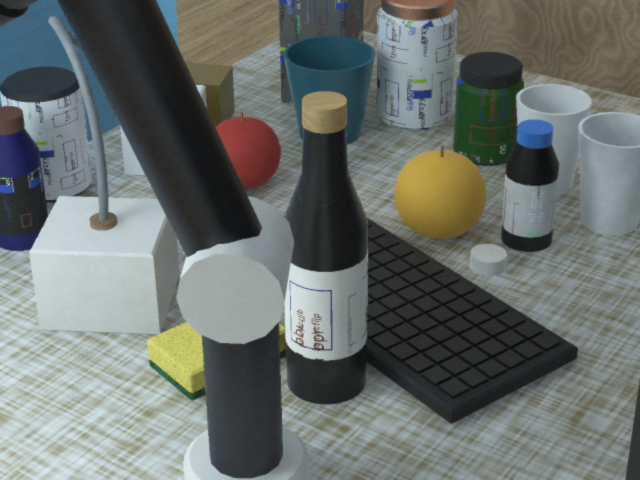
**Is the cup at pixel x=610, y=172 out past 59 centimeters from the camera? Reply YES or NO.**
YES

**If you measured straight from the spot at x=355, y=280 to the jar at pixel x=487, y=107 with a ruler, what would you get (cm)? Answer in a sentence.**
I'd say 39.0 centimeters.

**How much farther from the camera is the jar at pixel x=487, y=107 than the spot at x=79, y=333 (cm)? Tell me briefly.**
20.4 centimeters.

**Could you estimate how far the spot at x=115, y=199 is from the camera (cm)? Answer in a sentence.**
It's 108.2 centimeters away.

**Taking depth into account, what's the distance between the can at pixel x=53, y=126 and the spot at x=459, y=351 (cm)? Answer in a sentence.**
The distance is about 44.2 centimeters.

